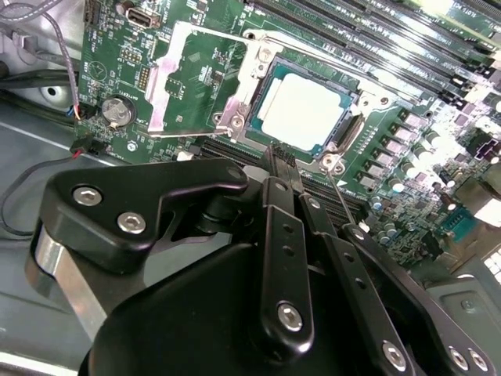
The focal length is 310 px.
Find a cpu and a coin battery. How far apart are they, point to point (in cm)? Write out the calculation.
Cpu: pixel (301, 110), depth ≈ 19.7 cm
Coin battery: pixel (118, 110), depth ≈ 20.9 cm
Gap in the image plane ≈ 12.2 cm
Depth gap = 20.9 − 19.7 = 1.2 cm
Straight-line distance = √(gap in the image plane² + depth gap²) = √(12.2² + 1.2²) = 12.3 cm
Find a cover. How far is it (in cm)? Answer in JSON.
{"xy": [160, 97], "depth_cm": 15.6}
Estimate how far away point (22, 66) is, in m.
0.22
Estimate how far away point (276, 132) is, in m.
0.21
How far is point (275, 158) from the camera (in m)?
0.15
